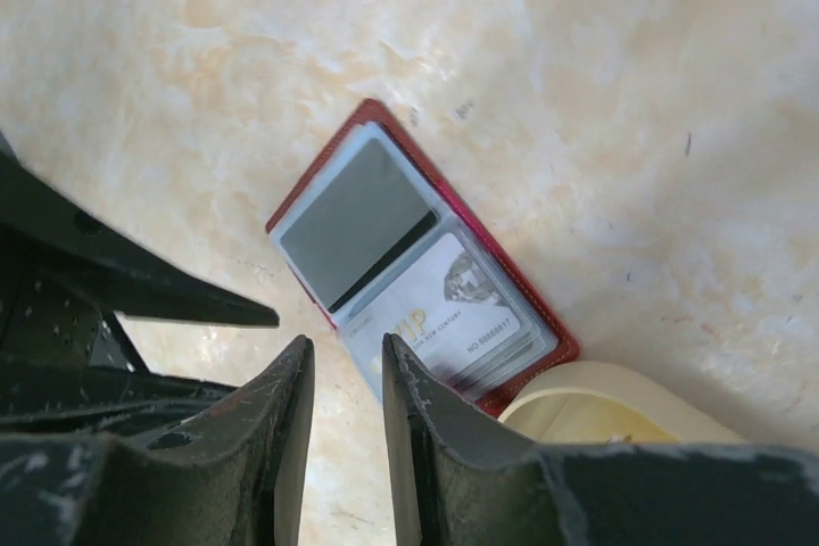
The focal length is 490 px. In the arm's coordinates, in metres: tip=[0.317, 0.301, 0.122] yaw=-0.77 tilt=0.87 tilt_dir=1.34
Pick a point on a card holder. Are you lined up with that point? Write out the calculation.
Card holder: at (405, 272)
Going straight down, the gripper lands at: (453, 296)
Gap right in the image: about -0.026 m
Gap up in the image: about 0.008 m
Image right, in the arm's axes = (cos(yaw), sin(yaw)) = (cos(-0.77), sin(-0.77)) = (0.718, -0.696)
Image up, in the arm's axes = (-sin(yaw), cos(yaw)) = (0.696, 0.718)
Move = gap right * image right + gap up * image up = -0.026 * (0.718, -0.696) + 0.008 * (0.696, 0.718) = (-0.013, 0.024) m
Goal = tip + move = (0.317, 0.301) + (-0.013, 0.024) = (0.304, 0.325) m
Distance to move = sqrt((-0.013)^2 + 0.024^2) = 0.027 m
Lined up (within 0.02 m)? 0.027 >= 0.02, so no
